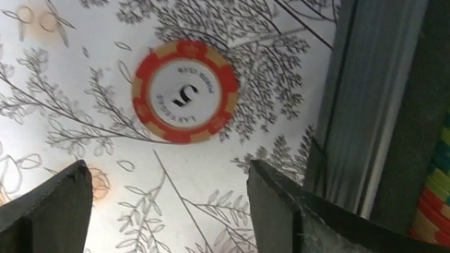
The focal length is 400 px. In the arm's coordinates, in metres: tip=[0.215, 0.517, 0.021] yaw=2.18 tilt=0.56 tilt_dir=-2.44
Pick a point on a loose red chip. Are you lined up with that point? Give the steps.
Loose red chip: at (185, 92)
Going straight down, the gripper lands at: (171, 154)
Offset right in the picture ~ 0.006 m
Offset up in the picture ~ 0.026 m
Picture right, in the arm's axes = (cos(yaw), sin(yaw)) = (cos(2.18), sin(2.18)) = (-0.572, 0.820)
Picture up, in the arm's axes = (-sin(yaw), cos(yaw)) = (-0.820, -0.572)
Move = offset right * picture right + offset up * picture up = 0.006 * (-0.572, 0.820) + 0.026 * (-0.820, -0.572) = (-0.025, -0.010) m
Goal = tip + move = (0.215, 0.517) + (-0.025, -0.010) = (0.190, 0.507) m
Distance to move = sqrt((-0.025)**2 + (-0.010)**2) = 0.027 m
Lined up (within 0.02 m)? 0.027 >= 0.02, so no
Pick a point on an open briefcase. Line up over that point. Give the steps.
Open briefcase: at (366, 60)
Going straight down, the gripper lands at: (171, 154)
Offset right in the picture ~ 0.056 m
Offset up in the picture ~ 0.045 m
Picture right, in the arm's axes = (cos(yaw), sin(yaw)) = (cos(2.18), sin(2.18)) = (-0.572, 0.820)
Picture up, in the arm's axes = (-sin(yaw), cos(yaw)) = (-0.820, -0.572)
Move = offset right * picture right + offset up * picture up = 0.056 * (-0.572, 0.820) + 0.045 * (-0.820, -0.572) = (-0.069, 0.020) m
Goal = tip + move = (0.215, 0.517) + (-0.069, 0.020) = (0.146, 0.537) m
Distance to move = sqrt((-0.069)**2 + 0.020**2) = 0.072 m
Lined up to begin with (within 0.02 m)? 0.072 >= 0.02, so no
